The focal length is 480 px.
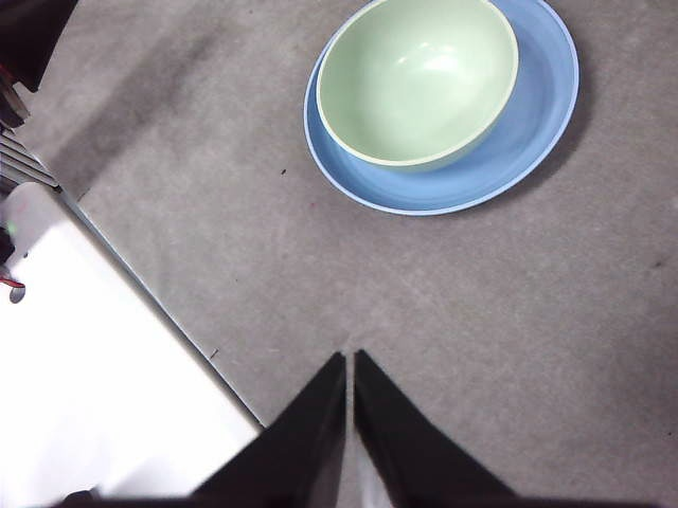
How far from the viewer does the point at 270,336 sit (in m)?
0.362

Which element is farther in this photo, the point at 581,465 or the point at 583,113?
the point at 583,113

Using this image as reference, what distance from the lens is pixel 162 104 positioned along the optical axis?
0.464 meters

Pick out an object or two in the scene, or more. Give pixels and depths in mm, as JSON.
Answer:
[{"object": "bowl", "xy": [415, 79], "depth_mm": 380}]

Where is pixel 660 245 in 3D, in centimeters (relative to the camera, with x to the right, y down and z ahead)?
(19.5, -0.5, 29.8)

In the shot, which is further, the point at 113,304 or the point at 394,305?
the point at 113,304

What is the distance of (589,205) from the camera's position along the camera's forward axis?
318mm

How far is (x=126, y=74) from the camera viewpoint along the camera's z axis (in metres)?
0.491

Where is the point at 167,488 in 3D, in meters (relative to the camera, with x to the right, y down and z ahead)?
(-0.131, 0.172, 0.350)

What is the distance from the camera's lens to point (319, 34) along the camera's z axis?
433mm

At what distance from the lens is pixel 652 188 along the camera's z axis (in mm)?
309

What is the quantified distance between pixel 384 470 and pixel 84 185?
18.74 inches

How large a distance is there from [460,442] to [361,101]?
25.8cm

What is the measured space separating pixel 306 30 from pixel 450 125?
0.175 m

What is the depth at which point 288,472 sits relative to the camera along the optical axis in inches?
2.82

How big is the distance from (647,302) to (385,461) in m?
0.278

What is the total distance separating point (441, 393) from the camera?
31.4 centimetres

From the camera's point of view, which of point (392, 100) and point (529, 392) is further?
point (392, 100)
